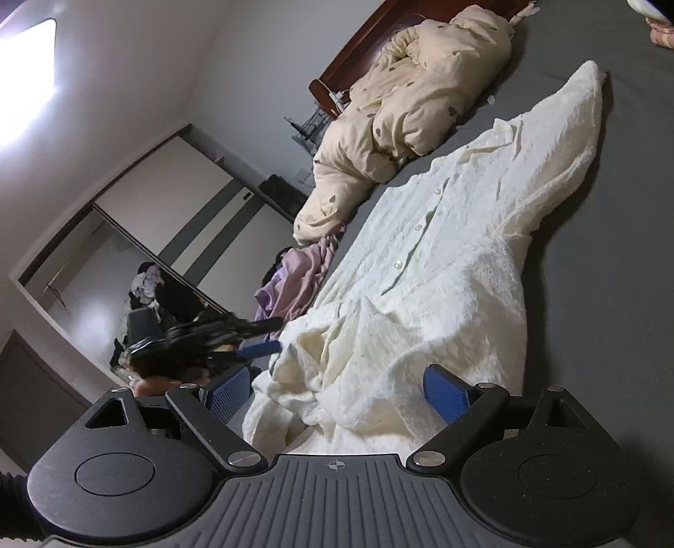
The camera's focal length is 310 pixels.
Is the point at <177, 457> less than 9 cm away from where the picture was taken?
Yes

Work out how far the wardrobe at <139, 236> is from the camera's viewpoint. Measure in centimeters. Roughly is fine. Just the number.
191

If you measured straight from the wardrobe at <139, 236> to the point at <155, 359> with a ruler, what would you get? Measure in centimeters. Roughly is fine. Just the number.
205

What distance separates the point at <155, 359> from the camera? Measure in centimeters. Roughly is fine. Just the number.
31

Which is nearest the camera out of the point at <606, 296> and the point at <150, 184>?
point at <606, 296>

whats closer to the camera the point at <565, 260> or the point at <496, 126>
point at <565, 260>

